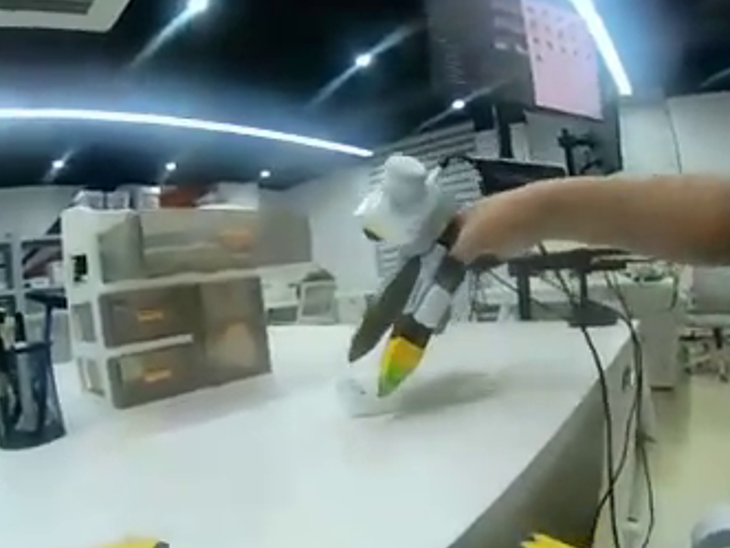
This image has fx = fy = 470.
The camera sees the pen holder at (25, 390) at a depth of 34 centimetres.
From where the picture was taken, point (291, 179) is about 643 centimetres away.
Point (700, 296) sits 338 centimetres from the camera.
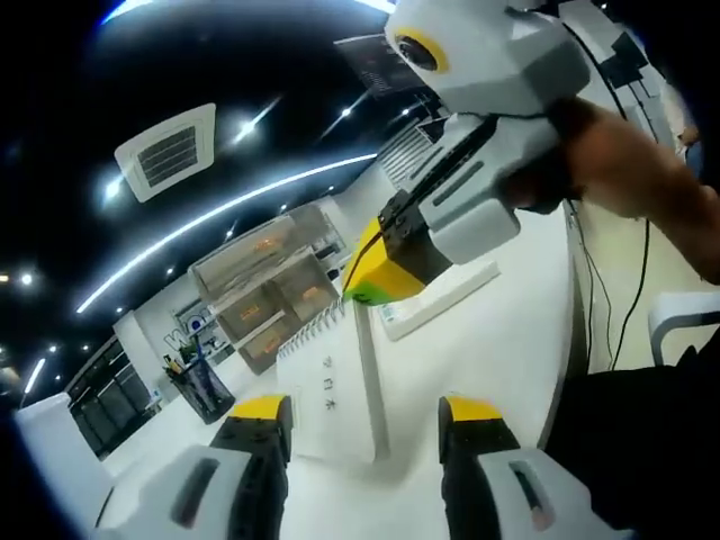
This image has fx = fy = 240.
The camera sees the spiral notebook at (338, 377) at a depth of 11 centimetres.
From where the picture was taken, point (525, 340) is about 13 centimetres away.
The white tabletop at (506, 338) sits 14 centimetres from the camera.
